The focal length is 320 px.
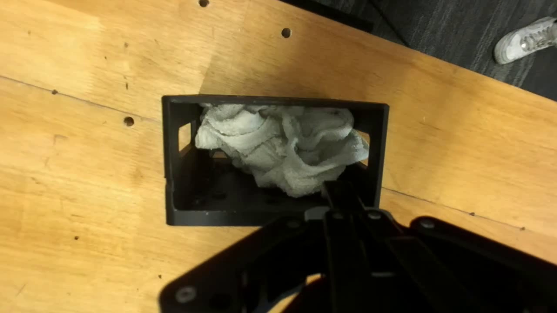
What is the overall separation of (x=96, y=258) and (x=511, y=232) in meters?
0.461

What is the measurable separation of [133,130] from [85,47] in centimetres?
8.4

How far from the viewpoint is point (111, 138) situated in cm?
30.9

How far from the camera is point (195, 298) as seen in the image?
8.4 centimetres

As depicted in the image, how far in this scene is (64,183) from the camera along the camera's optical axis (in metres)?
0.314

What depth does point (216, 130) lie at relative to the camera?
0.241 m

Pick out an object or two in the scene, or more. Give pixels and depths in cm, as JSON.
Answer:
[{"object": "basket", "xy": [235, 218], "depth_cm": 20.3}, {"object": "towel", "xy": [279, 143], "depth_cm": 24.1}]

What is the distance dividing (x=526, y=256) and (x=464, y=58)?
1.318 m

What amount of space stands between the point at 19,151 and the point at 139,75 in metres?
0.136

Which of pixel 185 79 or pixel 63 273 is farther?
pixel 63 273

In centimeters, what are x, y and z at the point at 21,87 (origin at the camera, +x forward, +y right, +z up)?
(29.3, -23.6, 6.5)

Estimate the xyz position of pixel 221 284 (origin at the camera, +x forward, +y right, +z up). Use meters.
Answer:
(0.089, -0.016, -0.035)

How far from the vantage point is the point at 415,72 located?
0.322 metres

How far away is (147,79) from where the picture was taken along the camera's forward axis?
0.987ft

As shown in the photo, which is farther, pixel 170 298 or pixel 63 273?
pixel 63 273

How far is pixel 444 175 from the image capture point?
1.143 feet

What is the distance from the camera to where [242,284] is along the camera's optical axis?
9.3 cm

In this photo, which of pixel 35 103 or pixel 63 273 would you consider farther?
pixel 63 273
